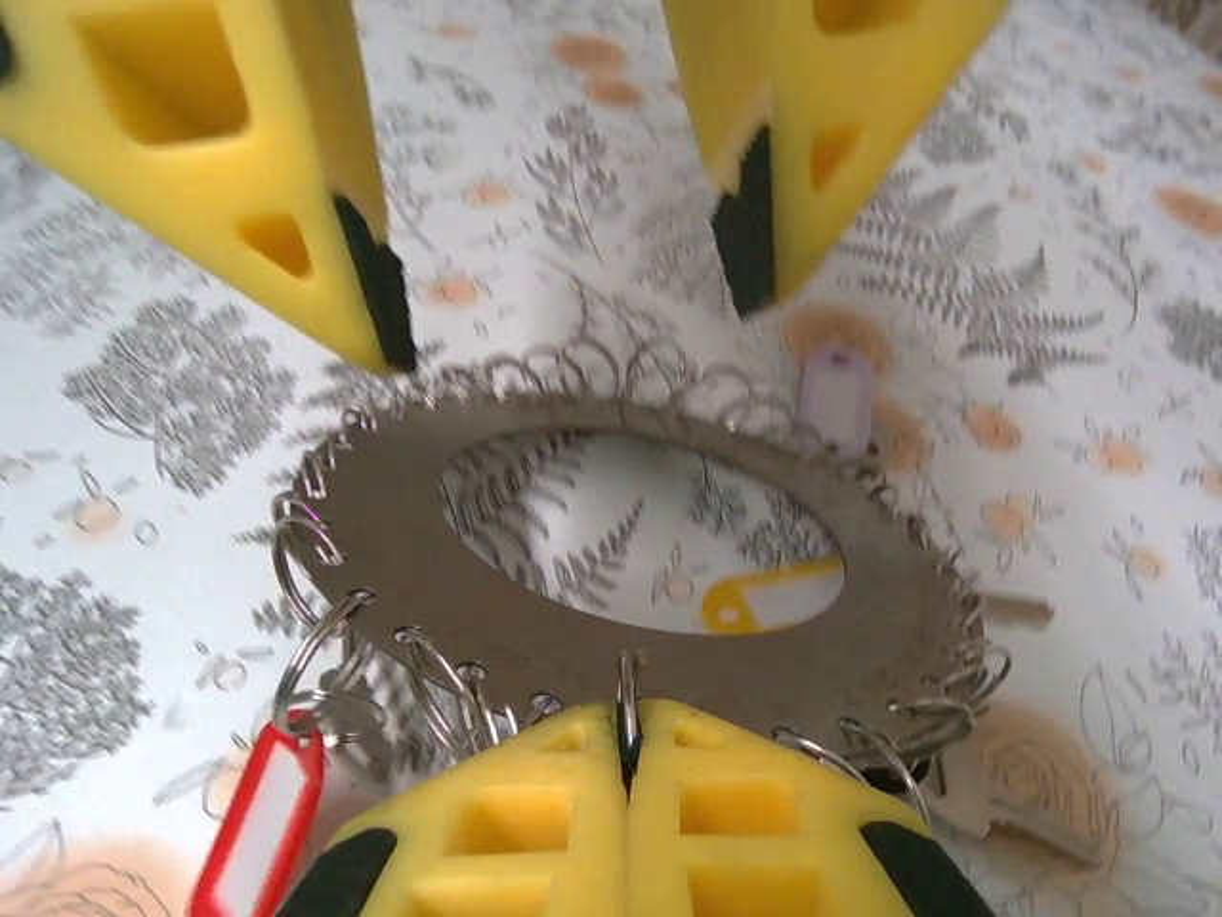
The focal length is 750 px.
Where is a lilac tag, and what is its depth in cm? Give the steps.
Pixel: (837, 381)
Opposite edges: (798, 398), (871, 403)
Size in pixels = sqrt((871 - 798)^2 + (403 - 398)^2) = 73 px
Real size ≈ 2.3 cm
Depth = focal length * real size / size in pixels = 750 * 2.3 / 73 = 23.6 cm
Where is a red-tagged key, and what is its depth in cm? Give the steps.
Pixel: (260, 841)
Opposite edges: (228, 812), (306, 844)
Size in pixels = sqrt((306 - 228)^2 + (844 - 812)^2) = 84 px
Real size ≈ 1.5 cm
Depth = focal length * real size / size in pixels = 750 * 1.5 / 84 = 13.4 cm
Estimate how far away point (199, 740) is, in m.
0.15
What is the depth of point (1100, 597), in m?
0.20
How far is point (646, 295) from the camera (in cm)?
25.8
